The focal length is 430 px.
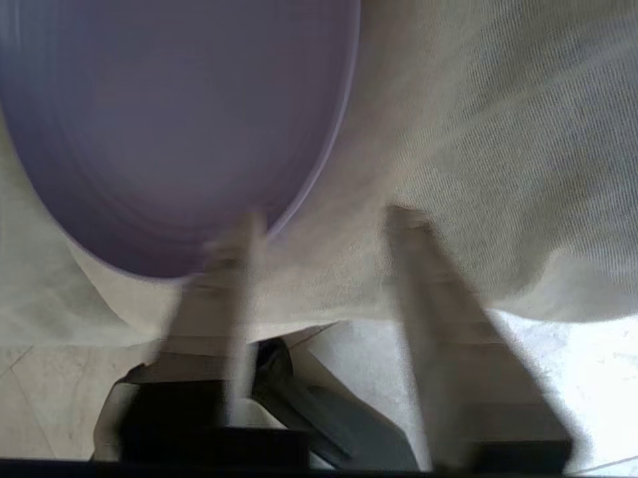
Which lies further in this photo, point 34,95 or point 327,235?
point 34,95

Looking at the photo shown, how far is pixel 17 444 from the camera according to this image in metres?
1.193

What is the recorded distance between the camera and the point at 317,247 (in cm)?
16.4

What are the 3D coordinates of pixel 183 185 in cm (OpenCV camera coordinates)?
(-6.2, -2.4, 19.0)

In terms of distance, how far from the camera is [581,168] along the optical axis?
0.133m

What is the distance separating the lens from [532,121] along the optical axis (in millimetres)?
133

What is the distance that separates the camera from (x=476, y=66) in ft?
0.429

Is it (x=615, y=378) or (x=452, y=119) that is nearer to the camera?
(x=452, y=119)

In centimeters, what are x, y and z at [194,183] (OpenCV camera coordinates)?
(-5.6, -2.5, 18.7)

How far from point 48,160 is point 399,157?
7.15 inches

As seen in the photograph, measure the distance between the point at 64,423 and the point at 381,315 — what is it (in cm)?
123.9

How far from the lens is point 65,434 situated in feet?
3.580

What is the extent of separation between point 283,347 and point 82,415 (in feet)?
2.278

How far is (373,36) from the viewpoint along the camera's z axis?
13.4cm

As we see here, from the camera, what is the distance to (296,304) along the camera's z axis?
0.183 m

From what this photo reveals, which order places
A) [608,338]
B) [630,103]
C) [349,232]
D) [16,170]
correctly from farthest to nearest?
[608,338] > [16,170] > [349,232] > [630,103]

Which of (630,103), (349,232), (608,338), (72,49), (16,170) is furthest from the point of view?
(608,338)

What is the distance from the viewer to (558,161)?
0.135 m

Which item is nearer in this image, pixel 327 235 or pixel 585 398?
pixel 327 235

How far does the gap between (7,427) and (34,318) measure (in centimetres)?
129.9

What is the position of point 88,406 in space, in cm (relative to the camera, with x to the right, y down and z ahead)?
(-58.5, 42.6, 103.6)

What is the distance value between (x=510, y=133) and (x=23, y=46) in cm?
23.1

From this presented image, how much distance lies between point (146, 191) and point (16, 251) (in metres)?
0.129
